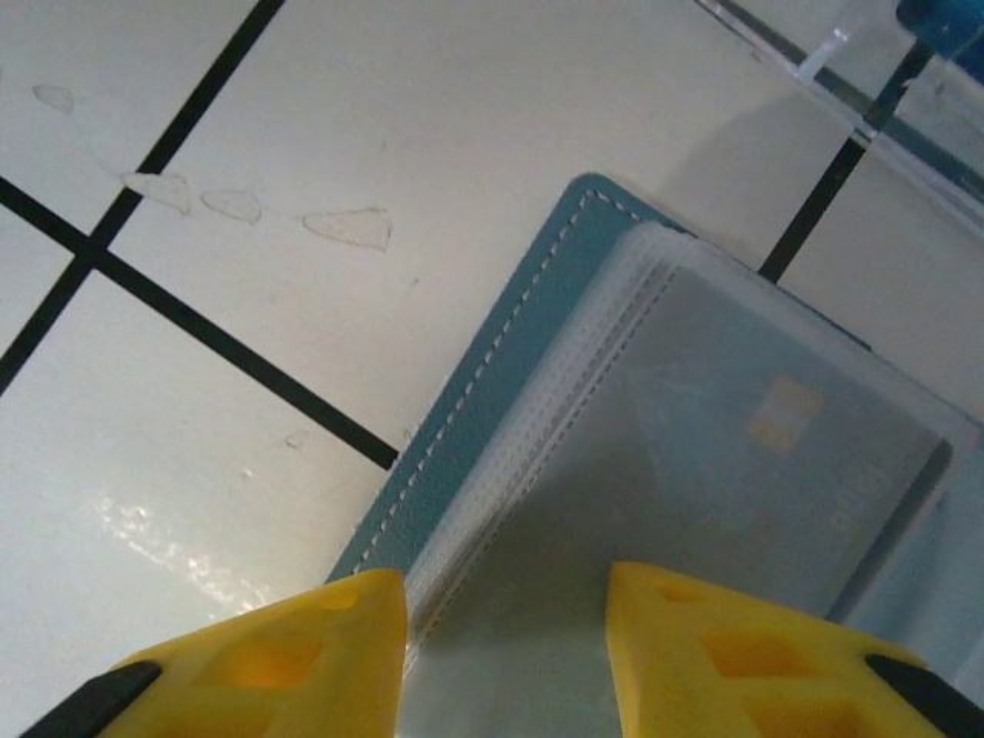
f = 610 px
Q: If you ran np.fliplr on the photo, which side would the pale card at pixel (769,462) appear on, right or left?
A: Left.
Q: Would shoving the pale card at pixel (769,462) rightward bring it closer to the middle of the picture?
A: No.
